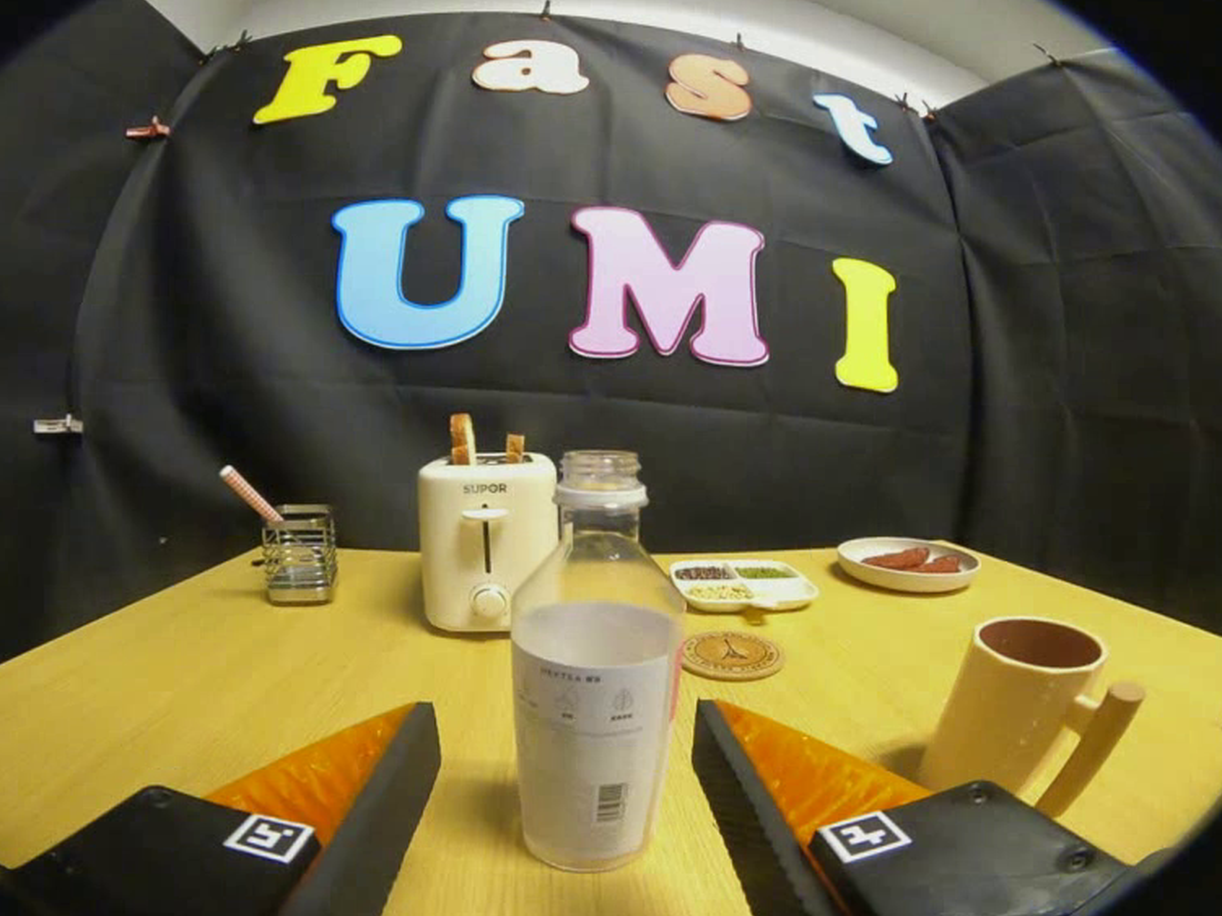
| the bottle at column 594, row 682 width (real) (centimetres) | 5.6 |
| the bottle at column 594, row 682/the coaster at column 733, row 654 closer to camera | bottle |
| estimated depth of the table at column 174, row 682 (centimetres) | 29.9 |
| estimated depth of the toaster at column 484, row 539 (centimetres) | 42.3 |
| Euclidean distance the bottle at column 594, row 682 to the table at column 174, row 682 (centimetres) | 36.5 |
